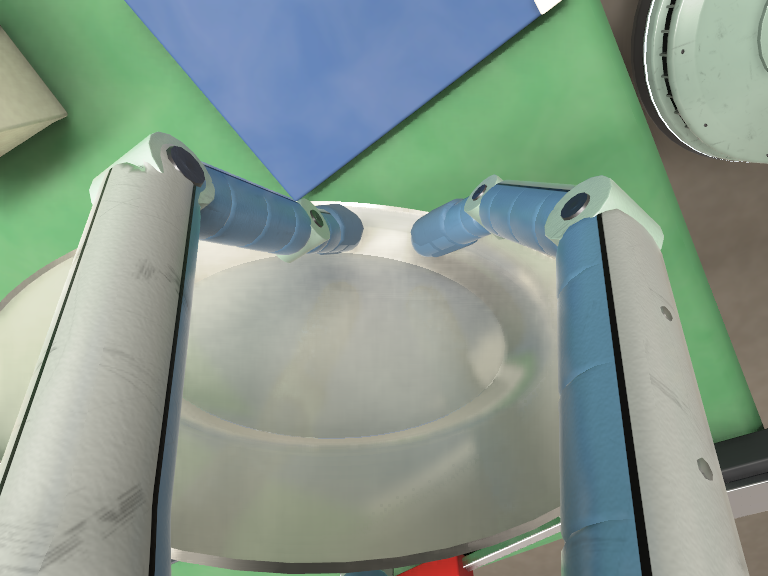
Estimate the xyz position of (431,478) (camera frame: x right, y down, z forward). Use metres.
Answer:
(0.008, 0.031, 0.077)

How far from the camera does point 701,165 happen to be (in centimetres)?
104.5

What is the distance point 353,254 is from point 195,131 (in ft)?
0.528

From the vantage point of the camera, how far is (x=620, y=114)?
0.883ft

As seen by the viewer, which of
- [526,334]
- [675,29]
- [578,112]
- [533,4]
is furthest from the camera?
[675,29]

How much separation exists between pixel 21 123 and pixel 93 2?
0.241 feet

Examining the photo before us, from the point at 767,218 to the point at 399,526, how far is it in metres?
1.365

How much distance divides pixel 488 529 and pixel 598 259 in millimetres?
42

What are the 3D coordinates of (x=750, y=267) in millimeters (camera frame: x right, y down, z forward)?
(884, -49, 1154)

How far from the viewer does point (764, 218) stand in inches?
43.18

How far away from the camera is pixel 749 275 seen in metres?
1.164

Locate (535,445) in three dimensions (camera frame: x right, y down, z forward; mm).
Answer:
(27, 28, 85)

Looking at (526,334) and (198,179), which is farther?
(526,334)

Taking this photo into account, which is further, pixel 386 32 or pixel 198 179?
pixel 386 32

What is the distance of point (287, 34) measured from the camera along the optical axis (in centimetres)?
23.8

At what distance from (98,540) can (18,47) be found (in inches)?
12.63

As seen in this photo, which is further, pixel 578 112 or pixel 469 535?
pixel 578 112

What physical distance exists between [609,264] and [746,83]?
2.916 feet

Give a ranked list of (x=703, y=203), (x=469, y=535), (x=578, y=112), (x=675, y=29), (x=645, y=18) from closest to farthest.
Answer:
(x=469, y=535)
(x=578, y=112)
(x=675, y=29)
(x=645, y=18)
(x=703, y=203)

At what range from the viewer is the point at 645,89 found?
80.7 centimetres

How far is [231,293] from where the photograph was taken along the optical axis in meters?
0.145

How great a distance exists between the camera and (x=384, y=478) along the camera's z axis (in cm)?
7.6

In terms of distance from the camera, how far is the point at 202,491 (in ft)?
0.235
